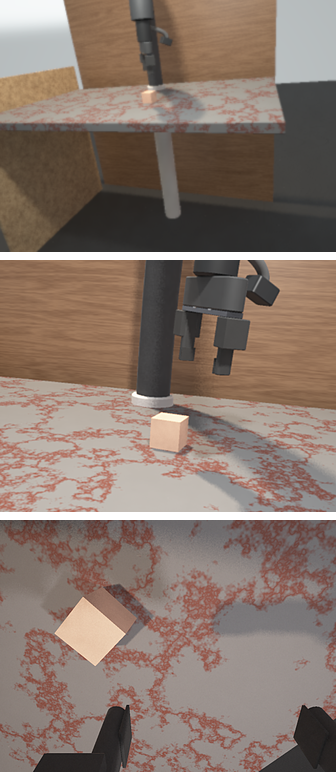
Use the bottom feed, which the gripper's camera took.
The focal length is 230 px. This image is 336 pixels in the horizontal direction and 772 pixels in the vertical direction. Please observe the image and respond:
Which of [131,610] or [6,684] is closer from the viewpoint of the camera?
[131,610]

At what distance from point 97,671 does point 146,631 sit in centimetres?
7.2

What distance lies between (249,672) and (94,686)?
0.165 meters

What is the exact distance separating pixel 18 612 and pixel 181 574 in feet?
0.530

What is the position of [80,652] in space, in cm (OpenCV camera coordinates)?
(-7.2, 0.5, 18.6)

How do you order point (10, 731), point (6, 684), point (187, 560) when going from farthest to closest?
point (10, 731)
point (6, 684)
point (187, 560)

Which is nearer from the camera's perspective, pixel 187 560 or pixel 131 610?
pixel 187 560

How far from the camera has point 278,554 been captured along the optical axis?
0.181 meters

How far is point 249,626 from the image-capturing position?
8.15 inches

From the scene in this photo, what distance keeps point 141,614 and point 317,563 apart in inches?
5.94

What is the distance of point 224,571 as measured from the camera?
0.623 ft

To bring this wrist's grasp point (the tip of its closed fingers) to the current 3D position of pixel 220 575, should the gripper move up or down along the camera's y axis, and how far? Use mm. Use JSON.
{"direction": "up", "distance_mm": 93}

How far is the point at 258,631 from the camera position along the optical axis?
20.8cm

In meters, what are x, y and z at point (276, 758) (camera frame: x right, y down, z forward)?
(0.128, 0.133, 0.269)

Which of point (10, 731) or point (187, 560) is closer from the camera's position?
point (187, 560)

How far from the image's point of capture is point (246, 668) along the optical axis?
22.5cm

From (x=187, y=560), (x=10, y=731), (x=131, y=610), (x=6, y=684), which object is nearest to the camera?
(x=187, y=560)

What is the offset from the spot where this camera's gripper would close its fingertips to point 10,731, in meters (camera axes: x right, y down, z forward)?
(-0.221, 0.075, 0.189)

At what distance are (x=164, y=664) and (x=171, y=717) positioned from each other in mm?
69

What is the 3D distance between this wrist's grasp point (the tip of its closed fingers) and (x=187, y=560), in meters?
0.136

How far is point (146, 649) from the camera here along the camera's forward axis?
22.6 cm

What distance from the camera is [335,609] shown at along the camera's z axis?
19.4 cm

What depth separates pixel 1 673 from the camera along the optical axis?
25.5 centimetres

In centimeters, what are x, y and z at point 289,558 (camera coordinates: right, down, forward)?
(9.6, -7.0, 18.2)

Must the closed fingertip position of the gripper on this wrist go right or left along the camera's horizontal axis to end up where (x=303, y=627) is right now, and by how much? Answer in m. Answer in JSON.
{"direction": "right", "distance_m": 0.101}

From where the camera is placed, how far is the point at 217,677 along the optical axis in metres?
0.232

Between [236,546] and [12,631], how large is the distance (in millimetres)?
227
